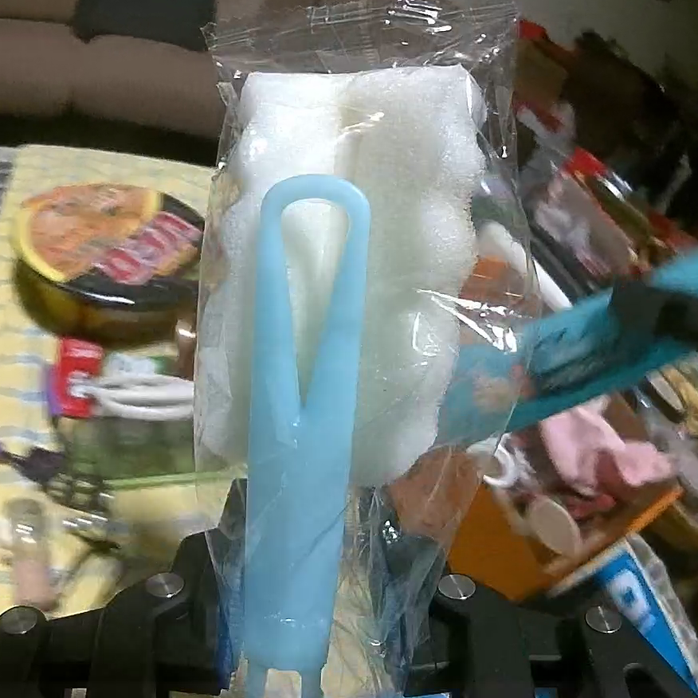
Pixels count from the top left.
(1) For a robot that picked up the bulb, which way would it carry it to reach the blue handle, left or right in the frame?
[a] right
[b] left
Solution: [a]
(2) Based on the image, is the blue handle more than 35 millimeters across?
[a] Yes
[b] No
Solution: [b]
(3) To bring the blue handle to the orange box at column 503, row 544, is the motion to the right or to the left in the image?
[a] left
[b] right
Solution: [b]
(4) Considering only the image's vertical axis, to reach the orange box at column 503, row 544, which way does the blue handle need to move?
[a] down
[b] up
Solution: [a]
(5) compared to the blue handle, is the bulb closer to or farther from the camera?
[a] closer
[b] farther
Solution: [b]
(6) Starting at the bulb in the picture, would you move down or up to reach the blue handle?
[a] down
[b] up
Solution: [b]
(7) which direction in depth does the blue handle travel to get to the orange box at column 503, row 544: farther from the camera or closer to it?
[a] farther
[b] closer
Solution: [a]
